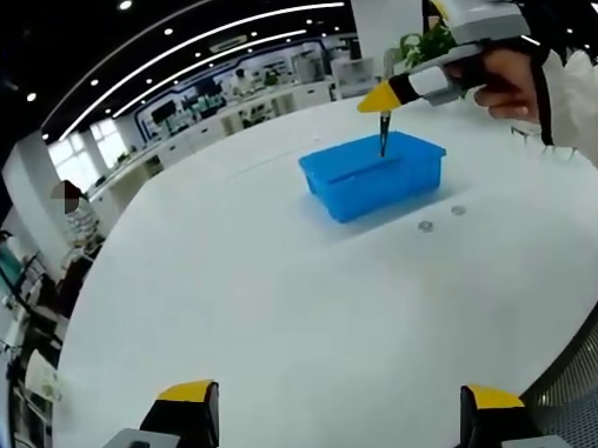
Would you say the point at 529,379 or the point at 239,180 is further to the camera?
the point at 239,180

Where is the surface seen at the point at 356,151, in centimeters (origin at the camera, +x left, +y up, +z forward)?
(-8.2, 11.2, 35.8)

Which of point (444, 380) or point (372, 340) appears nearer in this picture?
point (444, 380)

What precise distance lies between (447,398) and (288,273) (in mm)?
183

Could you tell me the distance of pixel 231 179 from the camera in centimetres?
52.7

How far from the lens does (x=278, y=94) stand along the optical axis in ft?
8.243

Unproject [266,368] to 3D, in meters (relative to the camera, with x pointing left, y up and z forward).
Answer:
(0.029, -0.111, 0.170)

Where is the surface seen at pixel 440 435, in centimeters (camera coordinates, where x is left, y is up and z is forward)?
(-8.1, -12.6, 9.0)

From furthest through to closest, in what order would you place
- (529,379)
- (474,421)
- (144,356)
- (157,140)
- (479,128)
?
(157,140), (479,128), (144,356), (529,379), (474,421)

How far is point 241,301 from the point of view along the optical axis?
0.772ft

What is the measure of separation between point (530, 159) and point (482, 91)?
1.012ft

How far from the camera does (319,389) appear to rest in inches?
5.68

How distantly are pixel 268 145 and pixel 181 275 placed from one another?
0.461 meters

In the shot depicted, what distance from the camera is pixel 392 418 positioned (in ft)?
0.368

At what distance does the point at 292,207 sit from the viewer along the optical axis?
1.140 feet

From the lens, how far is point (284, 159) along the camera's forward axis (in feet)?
1.721

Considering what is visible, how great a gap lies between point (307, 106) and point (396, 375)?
107.36 inches

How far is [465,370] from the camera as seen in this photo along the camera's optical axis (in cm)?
11.7

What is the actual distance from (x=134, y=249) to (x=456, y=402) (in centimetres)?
56.1

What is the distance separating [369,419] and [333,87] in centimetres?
286.8

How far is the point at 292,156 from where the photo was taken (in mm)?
522

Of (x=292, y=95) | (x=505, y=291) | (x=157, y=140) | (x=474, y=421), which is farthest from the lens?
(x=157, y=140)

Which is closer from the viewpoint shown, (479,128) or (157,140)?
(479,128)
